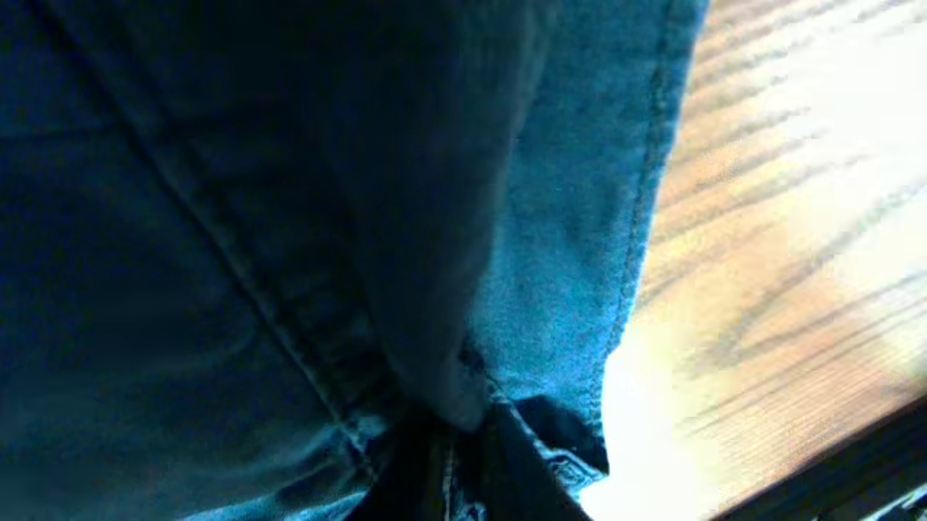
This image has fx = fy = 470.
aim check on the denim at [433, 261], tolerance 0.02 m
no
